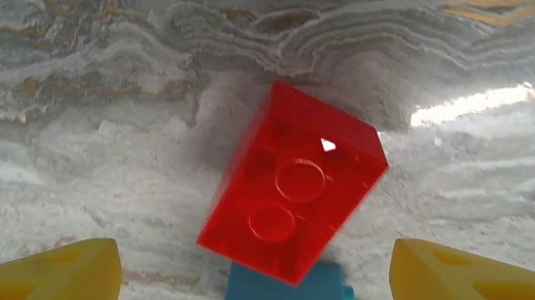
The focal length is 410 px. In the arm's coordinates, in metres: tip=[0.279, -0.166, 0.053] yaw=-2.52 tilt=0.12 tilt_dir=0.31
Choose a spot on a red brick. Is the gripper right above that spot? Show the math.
Red brick: at (293, 184)
Where the gripper would land: (261, 217)
Gap right in the image ≈ 0.008 m
Gap up in the image ≈ 0.011 m
Image right, in the arm's axes = (cos(yaw), sin(yaw)) = (cos(-2.52), sin(-2.52)) = (-0.813, -0.582)
Image up, in the arm's axes = (-sin(yaw), cos(yaw)) = (0.582, -0.813)
Move = gap right · image right + gap up · image up = 0.008 · (-0.813, -0.582) + 0.011 · (0.582, -0.813) = (0.000, -0.014) m
Target = tip + move = (0.279, -0.166) + (0.000, -0.014) = (0.279, -0.180) m
Length of the move = √(0.000² + (-0.014)²) = 0.014 m
Lined up (within 0.02 m)? 0.014 < 0.02, so yes
